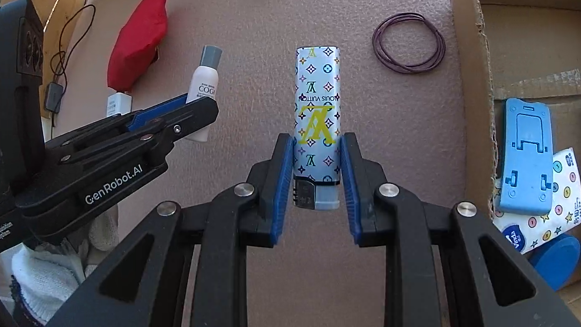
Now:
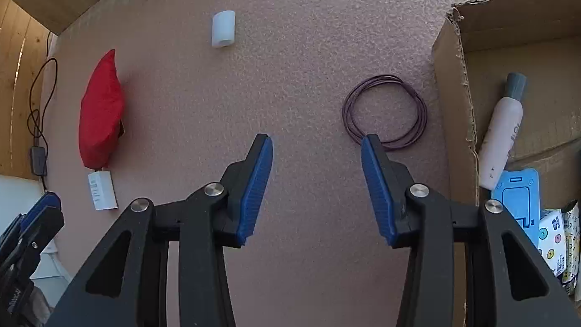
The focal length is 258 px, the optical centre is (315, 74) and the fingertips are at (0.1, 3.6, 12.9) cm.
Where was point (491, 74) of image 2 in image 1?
[504, 26]
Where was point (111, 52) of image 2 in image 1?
out of view
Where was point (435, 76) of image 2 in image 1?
[453, 19]
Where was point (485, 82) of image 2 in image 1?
[497, 29]
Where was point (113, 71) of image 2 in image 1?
out of view
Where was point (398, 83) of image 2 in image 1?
[421, 20]
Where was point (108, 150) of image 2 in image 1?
[137, 73]
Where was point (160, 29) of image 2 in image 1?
out of view
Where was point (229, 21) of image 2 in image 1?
out of view
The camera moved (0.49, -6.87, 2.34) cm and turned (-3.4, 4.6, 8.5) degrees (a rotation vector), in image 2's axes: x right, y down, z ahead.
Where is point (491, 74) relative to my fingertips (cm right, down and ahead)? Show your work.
Same point in image 1: (504, 26)
Lens distortion: too large to triangulate
Depth by eye ≈ 14.2 cm
Right of the camera ≈ 11.7 cm
Down from the camera ≈ 0.0 cm
Offset = (right, down, depth) − fingertips = (11.7, 0.0, 14.2) − (0.1, 3.6, 12.9) = (11.6, -3.6, 1.3) cm
Is that point where the fingertips would close? no
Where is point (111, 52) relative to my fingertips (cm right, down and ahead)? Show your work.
Same point in image 1: out of view, so can't triangulate
Depth by eye ≈ 20.8 cm
Right of the camera ≈ -21.5 cm
Down from the camera ≈ -2.3 cm
Offset = (right, down, depth) − fingertips = (-21.5, -2.3, 20.8) − (0.1, 3.6, 12.9) = (-21.6, -5.9, 7.9) cm
Is that point where the fingertips would close? no
